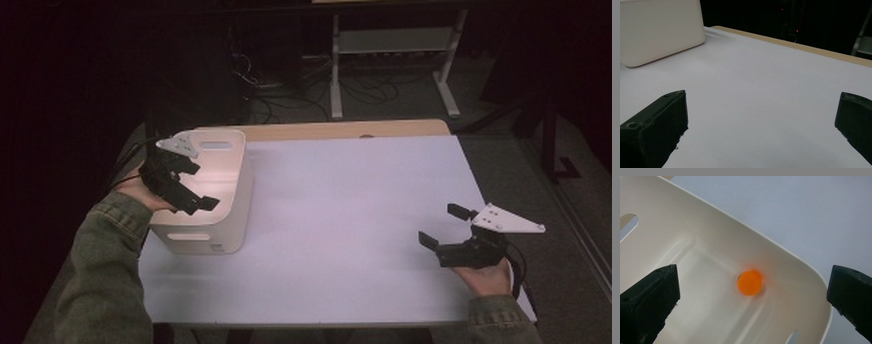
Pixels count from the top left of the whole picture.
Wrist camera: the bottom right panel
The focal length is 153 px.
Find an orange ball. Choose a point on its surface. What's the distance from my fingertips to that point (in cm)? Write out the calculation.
Where the fingertips would meet: pixel (752, 270), depth ~ 11.4 cm
Orange ball: pixel (749, 282), depth ~ 25.1 cm
Forward = object depth - fingertip depth = 25.1 - 11.4 = 13.7 cm
Right of the fingertips ~ 0.7 cm
Down from the fingertips ~ 3.0 cm
Straight-line distance = sqrt(forward**2 + right**2 + down**2) = sqrt(13.7**2 + 0.7**2 + 3.0**2) = 14.0 cm
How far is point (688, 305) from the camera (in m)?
0.27
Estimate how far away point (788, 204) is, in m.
0.32
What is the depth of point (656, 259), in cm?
28.4
